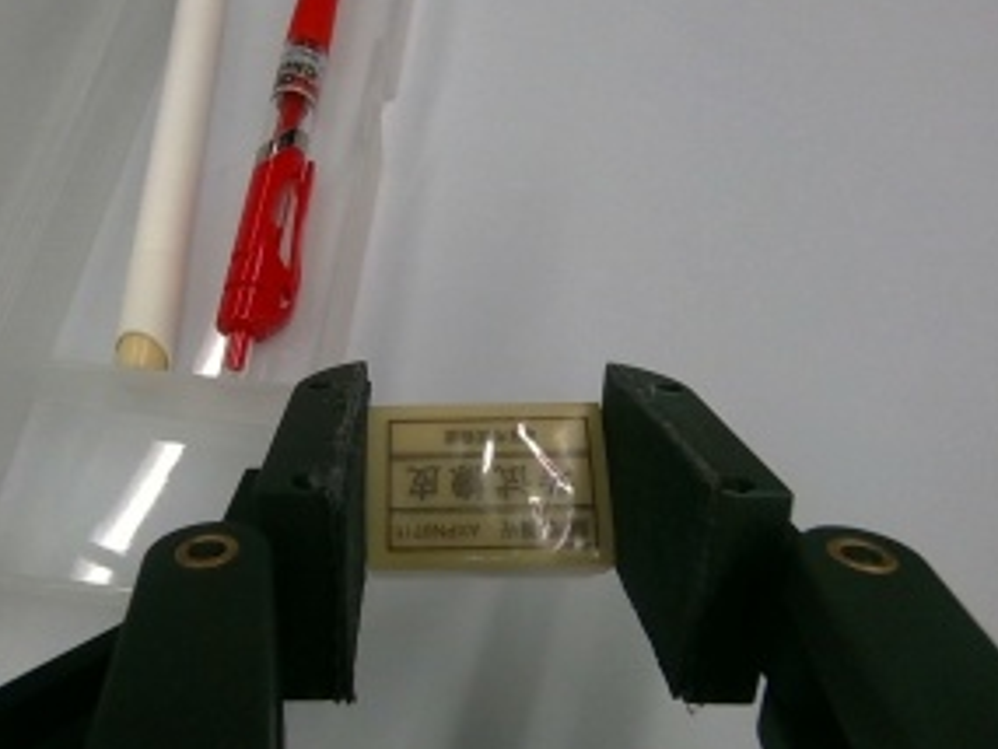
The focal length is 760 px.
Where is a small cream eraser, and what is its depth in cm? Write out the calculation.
Position in the image: (488, 488)
Opposite edges: (490, 407), (490, 568)
Apparent size = 568 - 407 = 161 px
Actual size ≈ 1.9 cm
Distance from the camera = focal length * actual size / apparent size = 760 * 1.9 / 161 = 9.0 cm
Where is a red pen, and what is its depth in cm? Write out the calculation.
Position in the image: (264, 278)
Opposite edges: (259, 156), (314, 169)
Apparent size = sqrt((314 - 259)^2 + (169 - 156)^2) = 57 px
Actual size ≈ 1.3 cm
Distance from the camera = focal length * actual size / apparent size = 760 * 1.3 / 57 = 17.3 cm
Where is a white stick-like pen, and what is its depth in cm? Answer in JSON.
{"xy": [169, 187], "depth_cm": 18.3}
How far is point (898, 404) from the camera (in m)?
0.160
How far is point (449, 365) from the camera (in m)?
0.170
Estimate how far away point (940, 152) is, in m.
0.188
